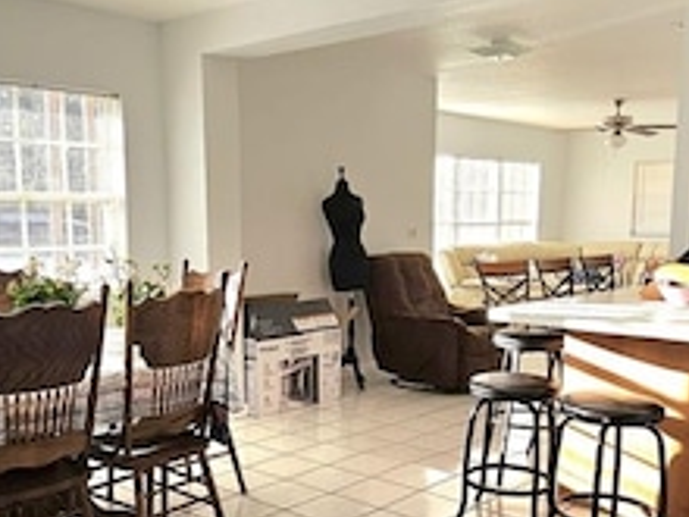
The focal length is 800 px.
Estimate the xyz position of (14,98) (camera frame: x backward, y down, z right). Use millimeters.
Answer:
(-4585, -871, -1842)

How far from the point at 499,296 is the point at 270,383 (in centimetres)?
312

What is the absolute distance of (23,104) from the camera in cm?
463

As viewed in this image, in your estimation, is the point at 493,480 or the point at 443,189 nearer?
the point at 493,480

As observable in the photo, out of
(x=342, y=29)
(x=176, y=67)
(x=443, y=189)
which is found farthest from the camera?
(x=443, y=189)

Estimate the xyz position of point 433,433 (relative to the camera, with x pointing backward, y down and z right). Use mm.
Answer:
(-4724, 1064, 538)

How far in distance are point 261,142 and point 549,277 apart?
4.74m

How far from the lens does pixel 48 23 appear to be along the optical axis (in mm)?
4682

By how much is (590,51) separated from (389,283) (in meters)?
2.22

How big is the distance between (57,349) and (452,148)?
8.29m

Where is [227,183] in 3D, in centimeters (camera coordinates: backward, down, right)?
(-522, -46, -75)

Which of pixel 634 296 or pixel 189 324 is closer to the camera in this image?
pixel 189 324

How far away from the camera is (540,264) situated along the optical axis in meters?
7.84

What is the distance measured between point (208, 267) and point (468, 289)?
3.52m

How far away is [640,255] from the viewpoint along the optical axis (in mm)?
10671

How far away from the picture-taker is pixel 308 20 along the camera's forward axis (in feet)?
14.4

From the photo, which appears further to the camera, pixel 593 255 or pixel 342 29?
pixel 593 255

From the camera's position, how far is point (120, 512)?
3145 mm

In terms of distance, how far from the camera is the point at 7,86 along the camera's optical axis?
4528 millimetres

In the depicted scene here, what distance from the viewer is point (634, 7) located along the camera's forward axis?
15.0ft

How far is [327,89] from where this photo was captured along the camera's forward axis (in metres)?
6.07

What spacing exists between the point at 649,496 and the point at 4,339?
8.41ft

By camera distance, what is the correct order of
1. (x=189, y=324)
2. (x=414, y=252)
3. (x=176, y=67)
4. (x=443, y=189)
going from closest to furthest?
(x=189, y=324) < (x=176, y=67) < (x=414, y=252) < (x=443, y=189)
